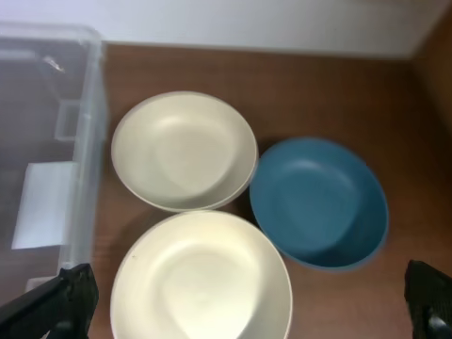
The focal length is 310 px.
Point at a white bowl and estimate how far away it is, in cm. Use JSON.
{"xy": [185, 150], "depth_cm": 48.5}
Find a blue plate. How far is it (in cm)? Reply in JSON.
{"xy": [317, 199], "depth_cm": 47.4}
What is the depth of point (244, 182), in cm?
42.5
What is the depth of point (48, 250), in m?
0.382
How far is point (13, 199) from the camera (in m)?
0.405
